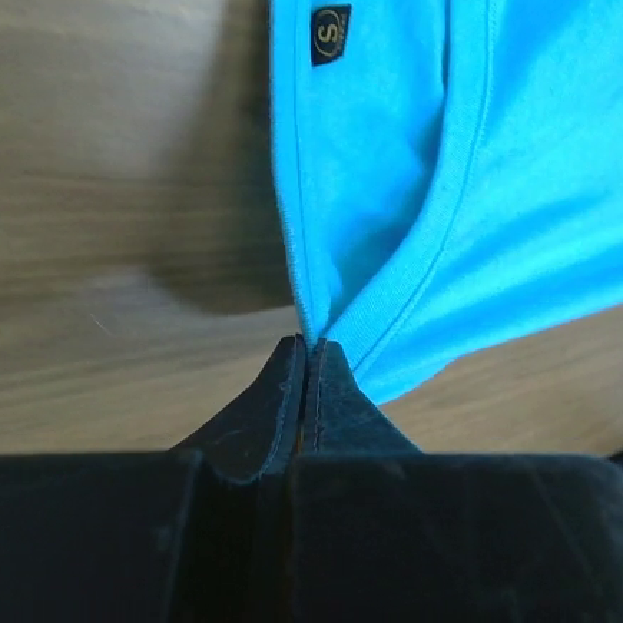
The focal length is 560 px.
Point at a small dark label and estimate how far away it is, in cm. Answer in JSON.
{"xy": [328, 20], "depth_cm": 17.5}
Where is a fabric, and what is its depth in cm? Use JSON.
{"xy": [542, 136], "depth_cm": 24.6}
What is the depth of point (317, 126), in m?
0.184
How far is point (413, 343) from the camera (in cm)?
22.9
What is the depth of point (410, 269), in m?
0.205
